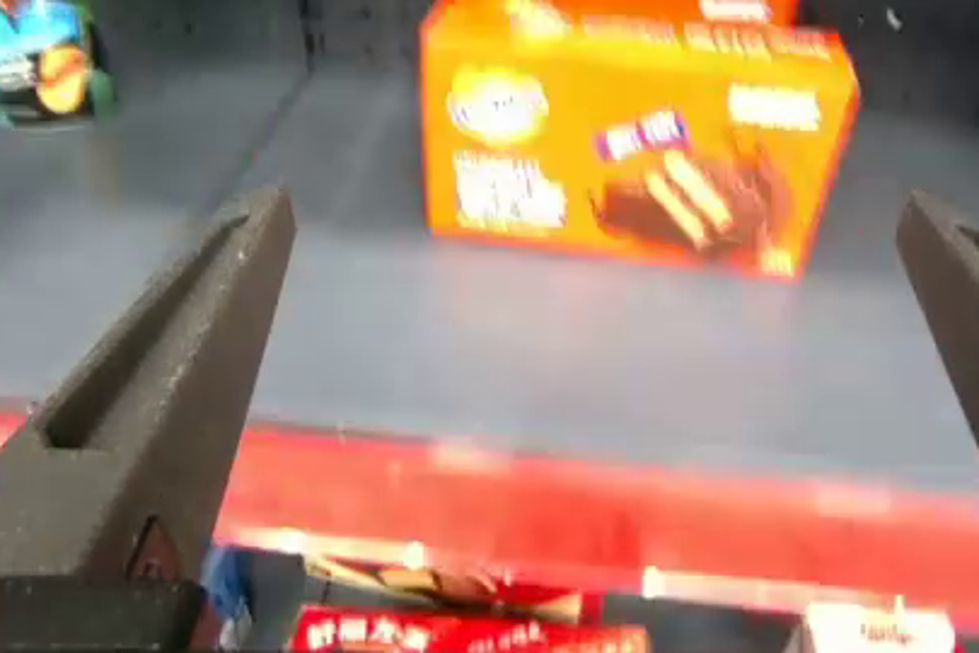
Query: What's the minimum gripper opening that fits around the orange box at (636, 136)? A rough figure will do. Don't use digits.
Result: Twelve centimetres
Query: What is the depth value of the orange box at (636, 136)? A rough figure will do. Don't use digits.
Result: Thirty-six centimetres
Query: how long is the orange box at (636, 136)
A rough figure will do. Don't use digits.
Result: Nineteen centimetres
